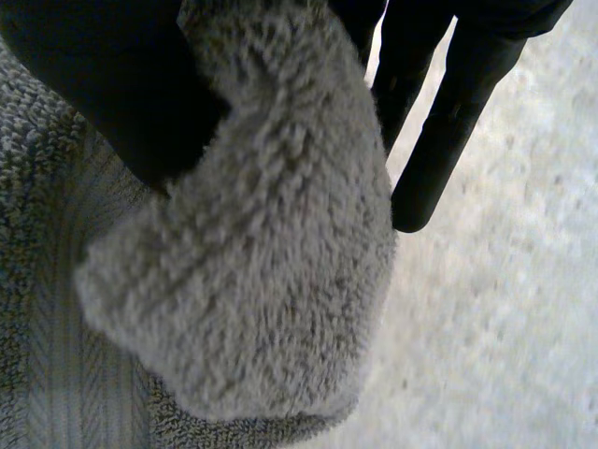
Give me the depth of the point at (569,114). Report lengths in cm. Around 66.0 cm
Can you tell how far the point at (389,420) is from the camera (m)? Around 0.465 m
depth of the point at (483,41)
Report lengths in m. Around 0.097 m
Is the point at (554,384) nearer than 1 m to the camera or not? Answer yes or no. Yes
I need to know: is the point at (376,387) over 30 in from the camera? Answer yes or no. No
